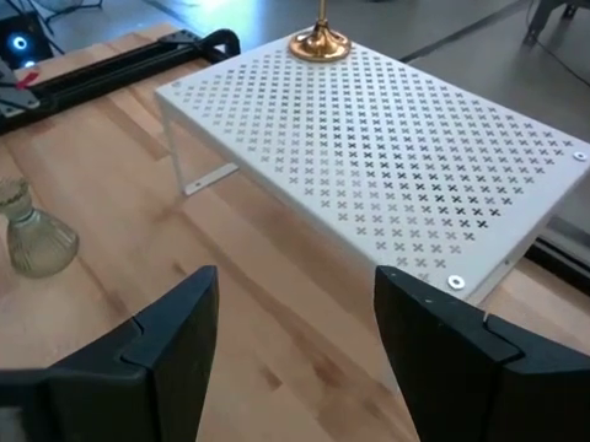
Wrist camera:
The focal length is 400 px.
### how far is the spot at pixel [69, 101] from the spot at pixel [127, 62] in real life
Answer in inches. Number only.
5.1

### What's the distance between the spot at pixel [241, 211] and the spot at pixel [403, 338]? Answer in inches. Number only.
14.9

### Distance of the spot at pixel [357, 181] from the lens? Answer in inches. Number only.
11.6

### If I'm looking through this camera, how far away is the spot at pixel [69, 101]? Answer in inches. Number only.
22.9

### I'd like the distance from the camera to the spot at pixel [322, 349]. Answer in inches. Number only.
13.8

